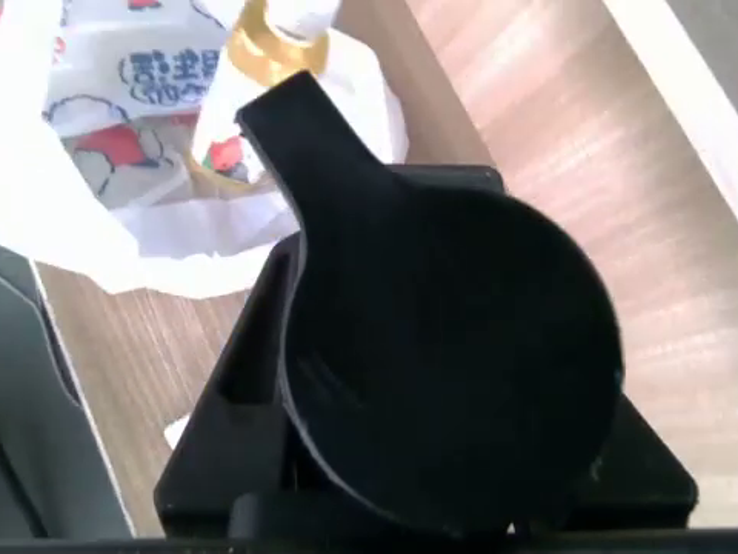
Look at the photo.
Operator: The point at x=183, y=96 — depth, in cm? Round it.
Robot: I'd say 39 cm.
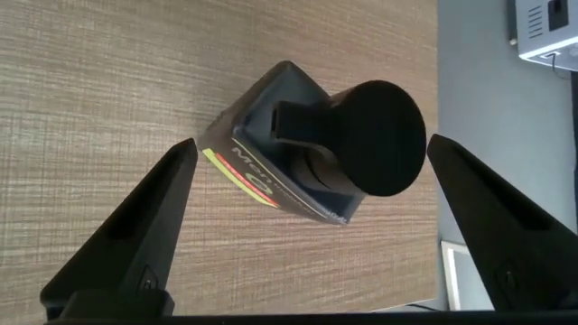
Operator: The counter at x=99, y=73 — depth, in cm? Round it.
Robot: I'd say 17 cm.
